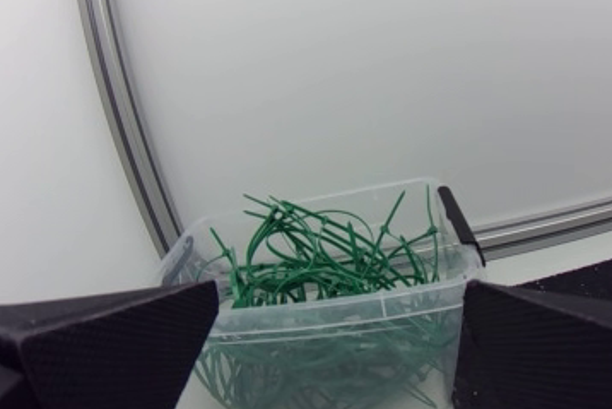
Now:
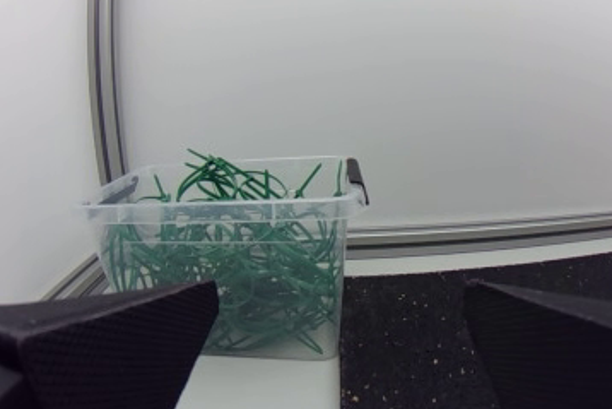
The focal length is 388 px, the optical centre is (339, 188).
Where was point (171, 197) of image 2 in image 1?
[238, 257]
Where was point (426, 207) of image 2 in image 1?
[509, 202]
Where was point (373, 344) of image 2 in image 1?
[487, 390]
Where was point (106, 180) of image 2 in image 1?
[153, 226]
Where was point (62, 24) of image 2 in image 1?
[60, 71]
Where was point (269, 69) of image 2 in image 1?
[316, 74]
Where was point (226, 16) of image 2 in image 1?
[253, 20]
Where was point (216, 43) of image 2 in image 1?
[248, 54]
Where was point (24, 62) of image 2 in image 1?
[26, 133]
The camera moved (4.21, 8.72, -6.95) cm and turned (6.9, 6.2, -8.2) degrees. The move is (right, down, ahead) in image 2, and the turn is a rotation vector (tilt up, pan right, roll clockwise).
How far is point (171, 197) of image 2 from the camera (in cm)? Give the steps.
Same point in image 1: (238, 257)
Lens distortion: too large to triangulate
Estimated depth ≈ 47.1 cm
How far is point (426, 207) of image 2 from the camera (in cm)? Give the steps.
Same point in image 1: (509, 202)
Lens distortion: too large to triangulate
Estimated depth ≈ 62.8 cm
